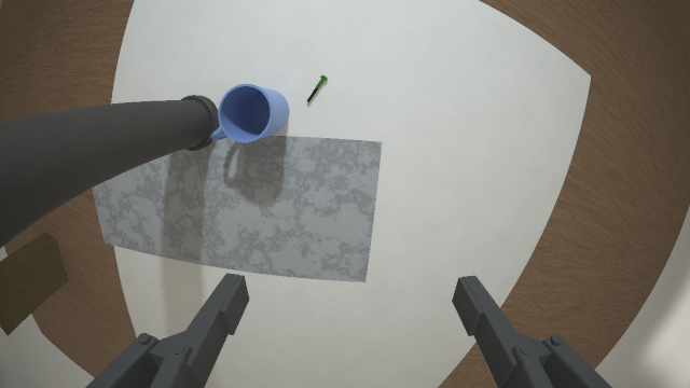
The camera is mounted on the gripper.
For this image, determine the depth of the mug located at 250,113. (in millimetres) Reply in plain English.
Looking through the camera, the mug located at 250,113 is about 374 mm away.

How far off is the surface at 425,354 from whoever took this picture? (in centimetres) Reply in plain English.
Relative to the camera, the surface at 425,354 sits at a depth of 54.1 cm.

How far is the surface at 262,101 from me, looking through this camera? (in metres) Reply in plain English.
From the lens, the surface at 262,101 is about 0.369 m away.

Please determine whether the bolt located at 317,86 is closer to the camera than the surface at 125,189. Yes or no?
yes

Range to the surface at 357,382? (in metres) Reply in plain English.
The camera sees the surface at 357,382 at a depth of 0.575 m.

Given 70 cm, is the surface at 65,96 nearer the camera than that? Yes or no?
no

